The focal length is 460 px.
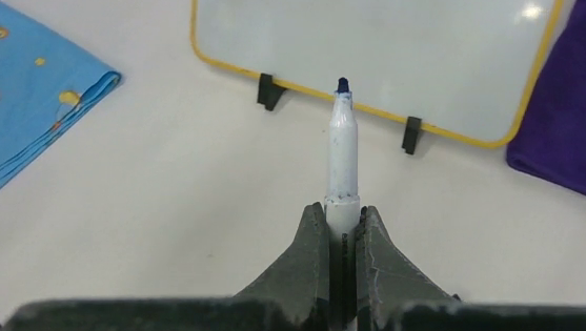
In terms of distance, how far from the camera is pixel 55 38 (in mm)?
569

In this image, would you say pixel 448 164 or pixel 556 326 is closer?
pixel 556 326

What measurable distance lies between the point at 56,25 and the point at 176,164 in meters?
0.291

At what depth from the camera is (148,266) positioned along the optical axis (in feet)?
1.332

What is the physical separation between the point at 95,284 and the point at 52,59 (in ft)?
0.933

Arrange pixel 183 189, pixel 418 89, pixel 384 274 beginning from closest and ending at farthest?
pixel 384 274
pixel 418 89
pixel 183 189

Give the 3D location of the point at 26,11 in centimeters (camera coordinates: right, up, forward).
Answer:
(-34.0, 20.0, 63.2)

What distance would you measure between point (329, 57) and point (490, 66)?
148 millimetres

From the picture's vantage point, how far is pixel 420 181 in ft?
1.342

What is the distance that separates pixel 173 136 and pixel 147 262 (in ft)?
0.443

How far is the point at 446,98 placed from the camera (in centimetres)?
38.8

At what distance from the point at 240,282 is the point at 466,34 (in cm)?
28.0

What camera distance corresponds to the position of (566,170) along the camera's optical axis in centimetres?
37.8

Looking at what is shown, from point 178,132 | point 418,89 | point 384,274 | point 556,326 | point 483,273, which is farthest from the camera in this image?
point 178,132

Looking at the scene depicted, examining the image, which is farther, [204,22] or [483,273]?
[204,22]

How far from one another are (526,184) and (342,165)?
336mm

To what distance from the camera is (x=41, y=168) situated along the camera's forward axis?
482mm

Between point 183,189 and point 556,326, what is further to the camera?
point 183,189

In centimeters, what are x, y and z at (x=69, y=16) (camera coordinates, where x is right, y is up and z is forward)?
(-28.1, 19.0, 61.6)

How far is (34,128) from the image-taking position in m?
0.506

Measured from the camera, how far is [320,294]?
0.262 feet

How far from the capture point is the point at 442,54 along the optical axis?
0.378 meters

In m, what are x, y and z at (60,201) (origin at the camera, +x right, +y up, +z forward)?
(-0.216, -0.034, 0.458)
